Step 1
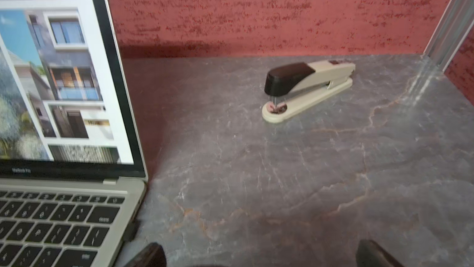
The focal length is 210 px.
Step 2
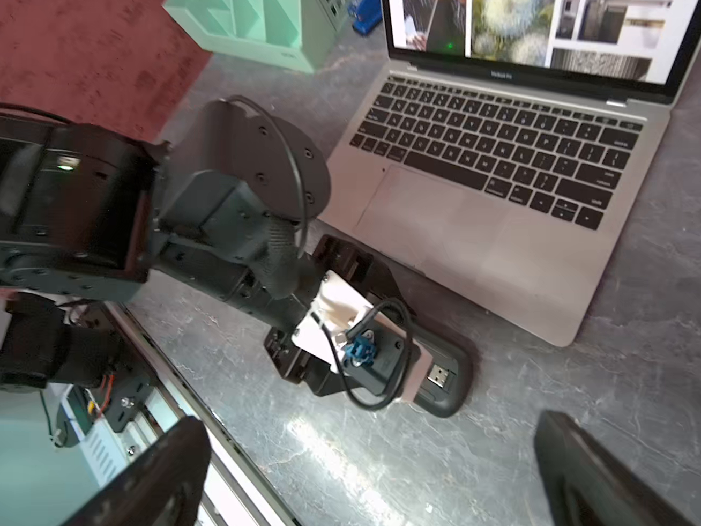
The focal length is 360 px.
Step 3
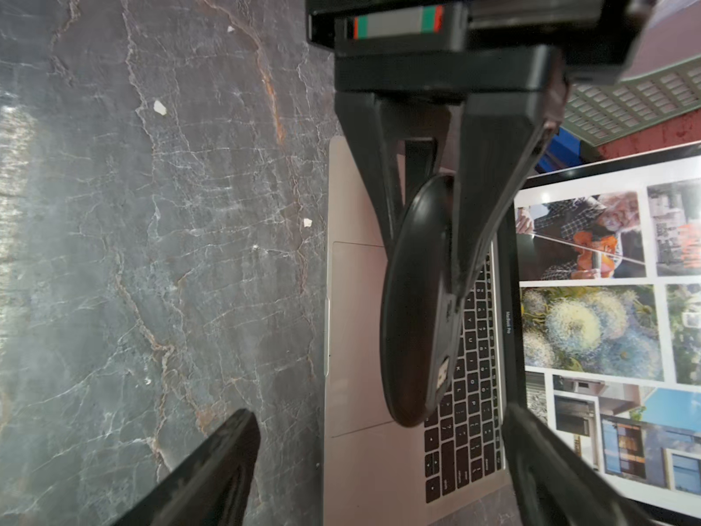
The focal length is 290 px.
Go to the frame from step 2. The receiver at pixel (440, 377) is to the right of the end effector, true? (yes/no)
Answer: Yes
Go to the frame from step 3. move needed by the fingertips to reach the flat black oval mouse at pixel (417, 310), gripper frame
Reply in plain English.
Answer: Looks like 0.01 meters to the right, 0.02 meters up and 0.03 meters forward.
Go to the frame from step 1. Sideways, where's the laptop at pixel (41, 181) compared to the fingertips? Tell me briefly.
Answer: Probably 0.24 meters to the left.
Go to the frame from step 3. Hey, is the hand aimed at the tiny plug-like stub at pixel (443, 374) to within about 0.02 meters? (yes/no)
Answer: No
